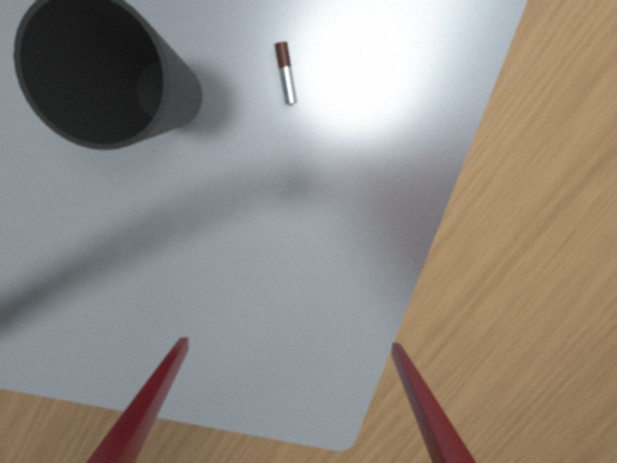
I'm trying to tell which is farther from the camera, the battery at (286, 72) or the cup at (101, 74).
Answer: battery
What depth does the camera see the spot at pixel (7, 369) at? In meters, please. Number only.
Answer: 0.342
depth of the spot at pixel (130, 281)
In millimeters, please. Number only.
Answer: 320
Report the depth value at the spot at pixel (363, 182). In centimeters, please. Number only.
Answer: 30.1
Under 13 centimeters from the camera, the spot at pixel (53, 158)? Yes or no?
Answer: no
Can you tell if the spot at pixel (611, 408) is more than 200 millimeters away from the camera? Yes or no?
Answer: yes
